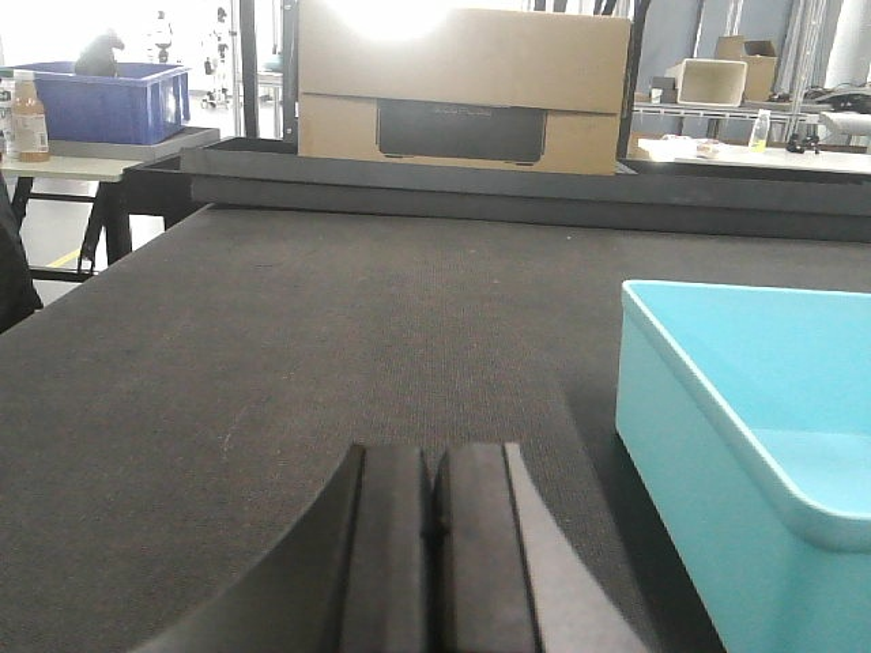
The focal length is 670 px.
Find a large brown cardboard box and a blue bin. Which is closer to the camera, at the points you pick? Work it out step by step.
Large brown cardboard box: at (491, 75), depth ≈ 93.8 cm
Blue bin: at (138, 108), depth ≈ 148.6 cm
Depths: 93.8 < 148.6
Closer to the camera: large brown cardboard box
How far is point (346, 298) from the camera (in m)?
0.651
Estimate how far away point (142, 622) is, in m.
0.286
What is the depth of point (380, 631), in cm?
7.0
